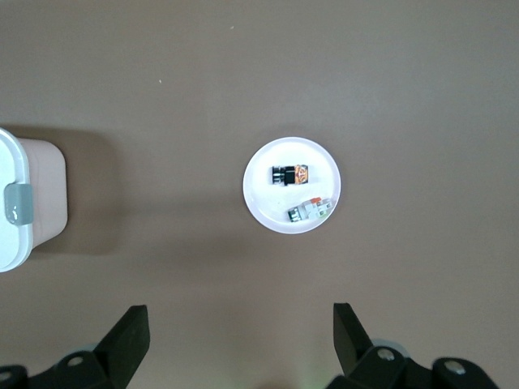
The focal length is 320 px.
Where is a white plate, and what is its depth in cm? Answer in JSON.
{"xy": [264, 207], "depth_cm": 61.9}
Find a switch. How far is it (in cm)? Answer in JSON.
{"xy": [290, 173], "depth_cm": 58.6}
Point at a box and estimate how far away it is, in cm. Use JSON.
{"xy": [17, 236], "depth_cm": 49.5}
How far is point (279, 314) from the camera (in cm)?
65.8
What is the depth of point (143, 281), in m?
0.663
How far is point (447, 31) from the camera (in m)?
0.559
